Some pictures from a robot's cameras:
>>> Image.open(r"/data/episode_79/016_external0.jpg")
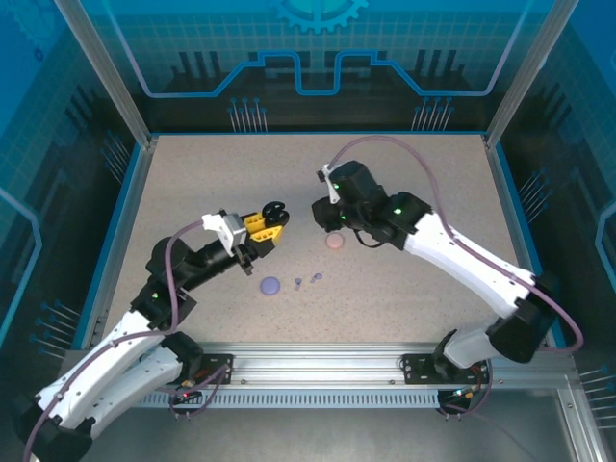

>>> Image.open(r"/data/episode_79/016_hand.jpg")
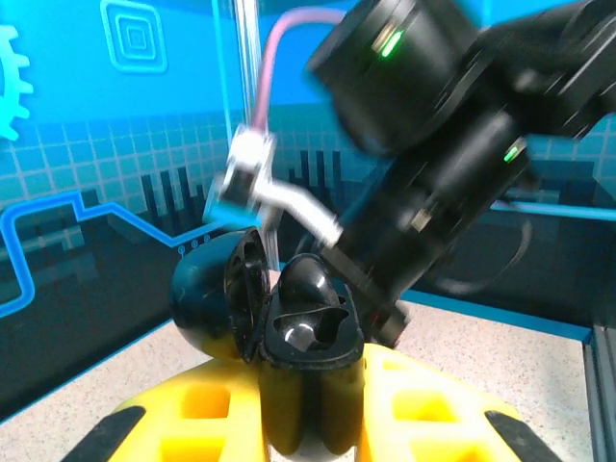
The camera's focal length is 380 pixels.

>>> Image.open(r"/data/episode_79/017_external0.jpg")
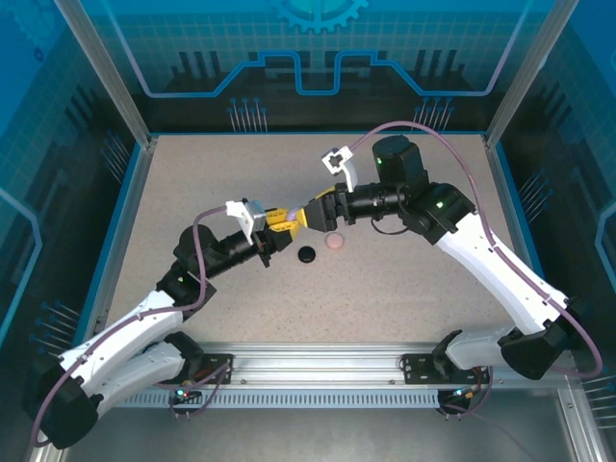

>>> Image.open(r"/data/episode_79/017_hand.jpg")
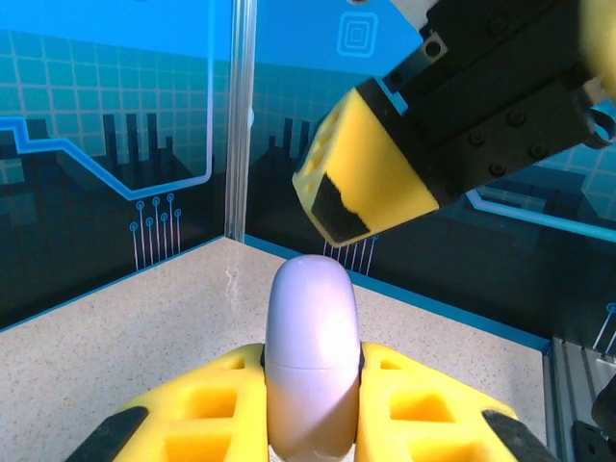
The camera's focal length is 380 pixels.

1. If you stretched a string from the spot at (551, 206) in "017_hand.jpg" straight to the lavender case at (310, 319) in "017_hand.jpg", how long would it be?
68.6 centimeters
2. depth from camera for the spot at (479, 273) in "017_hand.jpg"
70.9 centimeters
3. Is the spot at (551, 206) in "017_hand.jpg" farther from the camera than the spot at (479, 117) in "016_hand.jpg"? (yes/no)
Yes
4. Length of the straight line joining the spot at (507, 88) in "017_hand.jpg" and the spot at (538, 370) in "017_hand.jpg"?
60.3 centimeters
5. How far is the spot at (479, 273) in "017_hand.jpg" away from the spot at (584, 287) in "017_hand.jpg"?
16.5 centimeters
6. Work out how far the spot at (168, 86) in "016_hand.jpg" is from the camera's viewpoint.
72.3 centimeters
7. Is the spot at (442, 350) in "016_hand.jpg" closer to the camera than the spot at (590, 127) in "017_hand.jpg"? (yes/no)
No
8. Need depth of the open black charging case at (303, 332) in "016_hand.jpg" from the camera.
7.4 centimeters
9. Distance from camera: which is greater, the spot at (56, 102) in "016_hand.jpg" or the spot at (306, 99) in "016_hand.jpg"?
The spot at (306, 99) in "016_hand.jpg"
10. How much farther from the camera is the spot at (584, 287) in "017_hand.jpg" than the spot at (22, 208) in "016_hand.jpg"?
8.4 centimeters
